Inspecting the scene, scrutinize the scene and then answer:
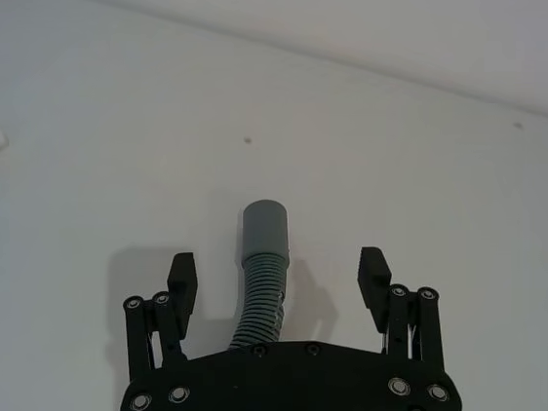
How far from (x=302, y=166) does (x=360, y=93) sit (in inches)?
4.33

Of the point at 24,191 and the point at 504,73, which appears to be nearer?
the point at 24,191

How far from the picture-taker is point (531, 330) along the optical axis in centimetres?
20.7

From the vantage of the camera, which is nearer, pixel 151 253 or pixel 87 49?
pixel 151 253

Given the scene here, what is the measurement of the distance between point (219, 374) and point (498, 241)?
0.22 m

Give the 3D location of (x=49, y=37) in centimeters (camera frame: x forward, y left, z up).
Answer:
(35.2, 21.0, 15.7)

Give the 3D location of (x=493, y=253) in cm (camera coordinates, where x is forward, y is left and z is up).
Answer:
(24.2, -13.8, -3.0)

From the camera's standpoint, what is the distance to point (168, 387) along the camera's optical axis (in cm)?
10.4

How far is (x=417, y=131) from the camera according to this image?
1.041ft

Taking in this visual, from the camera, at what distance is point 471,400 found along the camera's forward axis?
178 millimetres

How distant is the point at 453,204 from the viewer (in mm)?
270

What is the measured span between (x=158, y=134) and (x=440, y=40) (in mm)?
255

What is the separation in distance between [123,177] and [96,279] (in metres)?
0.08

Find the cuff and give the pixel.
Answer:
(265, 229)

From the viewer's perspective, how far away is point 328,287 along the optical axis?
216 millimetres

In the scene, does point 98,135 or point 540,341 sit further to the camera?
point 98,135

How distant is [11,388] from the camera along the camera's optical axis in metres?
0.17

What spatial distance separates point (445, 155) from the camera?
0.30 metres
